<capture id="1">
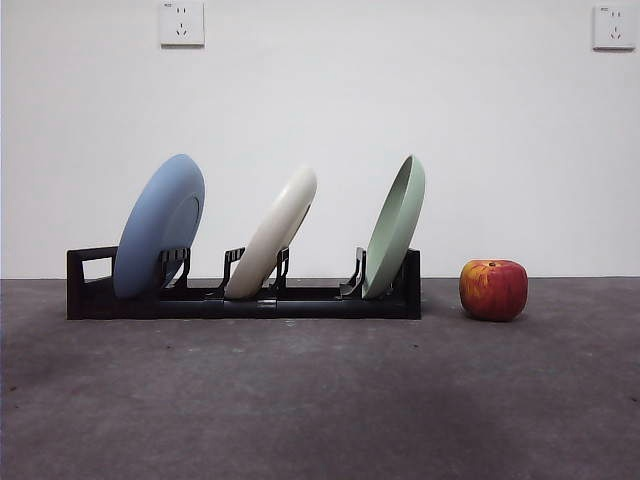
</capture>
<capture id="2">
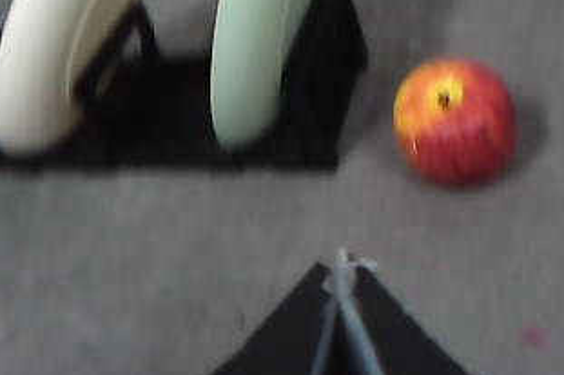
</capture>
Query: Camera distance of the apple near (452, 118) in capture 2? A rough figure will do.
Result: Looks like 45 cm.
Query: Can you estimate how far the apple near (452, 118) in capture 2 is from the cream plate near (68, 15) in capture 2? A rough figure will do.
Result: Just about 23 cm.
